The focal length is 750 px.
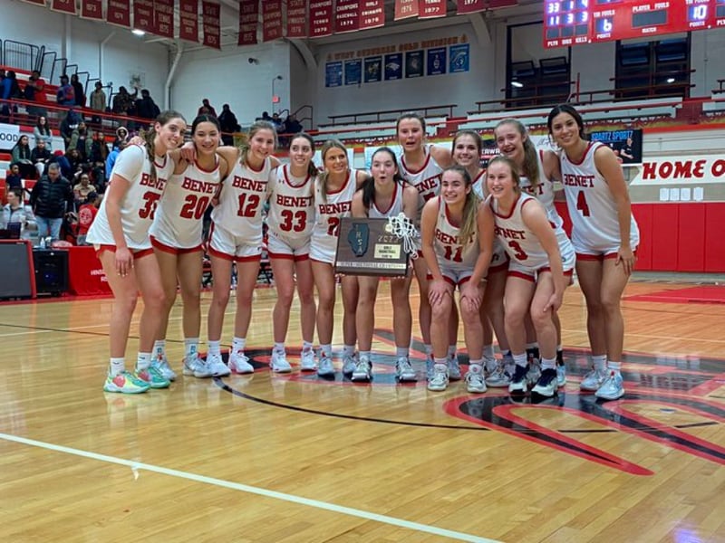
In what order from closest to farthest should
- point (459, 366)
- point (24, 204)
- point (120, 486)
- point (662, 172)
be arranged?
1. point (120, 486)
2. point (459, 366)
3. point (24, 204)
4. point (662, 172)

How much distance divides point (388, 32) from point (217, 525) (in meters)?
22.6

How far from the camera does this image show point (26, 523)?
94.0 inches

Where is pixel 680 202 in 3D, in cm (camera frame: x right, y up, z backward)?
(697, 152, -1648)

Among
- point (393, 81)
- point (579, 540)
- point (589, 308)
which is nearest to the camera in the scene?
point (579, 540)

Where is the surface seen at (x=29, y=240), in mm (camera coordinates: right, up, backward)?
(-4888, 459, -11031)

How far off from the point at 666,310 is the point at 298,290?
6206 mm

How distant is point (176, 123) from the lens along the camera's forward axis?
4.45 meters

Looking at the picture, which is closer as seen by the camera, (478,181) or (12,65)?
(478,181)

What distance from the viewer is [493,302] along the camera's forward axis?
479cm

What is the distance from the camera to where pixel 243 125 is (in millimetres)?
25219

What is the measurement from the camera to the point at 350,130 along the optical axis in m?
20.1

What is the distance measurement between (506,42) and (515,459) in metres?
20.4

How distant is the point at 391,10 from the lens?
22422mm

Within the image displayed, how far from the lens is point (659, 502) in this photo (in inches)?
101

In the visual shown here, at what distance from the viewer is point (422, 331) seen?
5148 mm

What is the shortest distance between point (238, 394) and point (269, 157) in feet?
5.35

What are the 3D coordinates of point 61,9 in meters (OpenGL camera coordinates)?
(-5.68, 4.95, -14.18)

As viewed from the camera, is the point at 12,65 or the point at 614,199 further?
the point at 12,65

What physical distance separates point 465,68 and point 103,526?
21539 mm

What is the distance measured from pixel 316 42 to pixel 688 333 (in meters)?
19.7

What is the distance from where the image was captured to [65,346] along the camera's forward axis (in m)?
6.40
